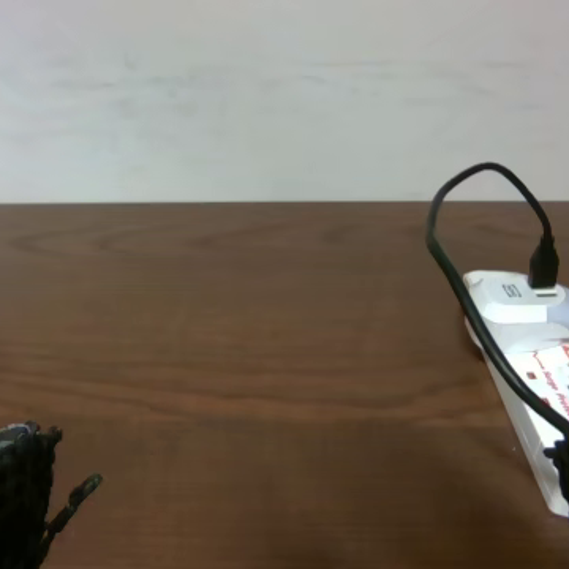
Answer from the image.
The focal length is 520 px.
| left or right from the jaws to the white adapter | right |
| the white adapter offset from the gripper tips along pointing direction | 22.1 cm |
